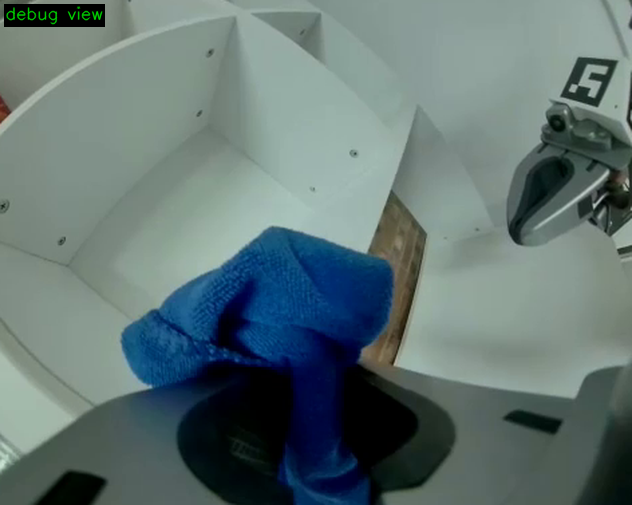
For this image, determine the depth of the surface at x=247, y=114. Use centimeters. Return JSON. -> {"answer_cm": 32.1}
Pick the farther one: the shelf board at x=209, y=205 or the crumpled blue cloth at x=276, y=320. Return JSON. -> {"answer": "shelf board"}
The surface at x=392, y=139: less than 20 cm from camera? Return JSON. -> {"answer": false}
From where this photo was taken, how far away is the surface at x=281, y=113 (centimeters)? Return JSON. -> {"answer_cm": 29.8}
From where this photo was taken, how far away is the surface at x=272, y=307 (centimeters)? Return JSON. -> {"answer_cm": 7.1}
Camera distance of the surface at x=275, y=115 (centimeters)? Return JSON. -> {"answer_cm": 30.7}
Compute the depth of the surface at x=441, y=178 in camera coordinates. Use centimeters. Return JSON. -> {"answer_cm": 55.7}
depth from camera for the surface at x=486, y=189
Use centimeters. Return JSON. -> {"answer_cm": 50.7}
